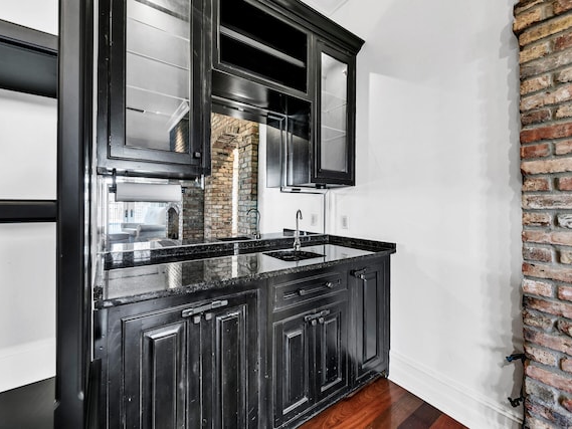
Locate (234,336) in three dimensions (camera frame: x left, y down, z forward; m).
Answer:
(0.25, 0.59, 1.38)

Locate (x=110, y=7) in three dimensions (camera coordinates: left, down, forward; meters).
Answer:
(0.83, -0.97, 1.31)

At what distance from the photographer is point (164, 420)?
46.6 inches

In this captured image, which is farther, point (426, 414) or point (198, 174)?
point (426, 414)

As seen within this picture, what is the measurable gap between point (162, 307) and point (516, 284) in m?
1.83

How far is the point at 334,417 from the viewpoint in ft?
5.85

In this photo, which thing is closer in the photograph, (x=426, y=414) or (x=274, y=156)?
(x=426, y=414)

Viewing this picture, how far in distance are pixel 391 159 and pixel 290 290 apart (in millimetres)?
1329

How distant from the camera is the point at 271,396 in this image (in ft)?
4.96

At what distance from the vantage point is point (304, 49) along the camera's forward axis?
2110mm

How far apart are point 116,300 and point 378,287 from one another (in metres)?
1.74

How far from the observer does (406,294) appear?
2.15 m

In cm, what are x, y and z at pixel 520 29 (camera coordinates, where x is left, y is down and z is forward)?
(-119, -94, 147)

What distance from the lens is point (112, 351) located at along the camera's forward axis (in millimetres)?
1068

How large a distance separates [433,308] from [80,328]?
2.11 metres

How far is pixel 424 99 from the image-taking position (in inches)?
79.9

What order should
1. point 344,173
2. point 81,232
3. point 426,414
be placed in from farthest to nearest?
point 344,173 > point 426,414 > point 81,232

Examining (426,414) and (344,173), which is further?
(344,173)

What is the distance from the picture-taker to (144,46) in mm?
1435

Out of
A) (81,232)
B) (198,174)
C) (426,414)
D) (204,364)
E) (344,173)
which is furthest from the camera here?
(344,173)

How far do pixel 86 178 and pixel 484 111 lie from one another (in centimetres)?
203

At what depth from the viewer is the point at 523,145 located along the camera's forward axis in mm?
1477

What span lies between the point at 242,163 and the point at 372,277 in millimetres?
1333
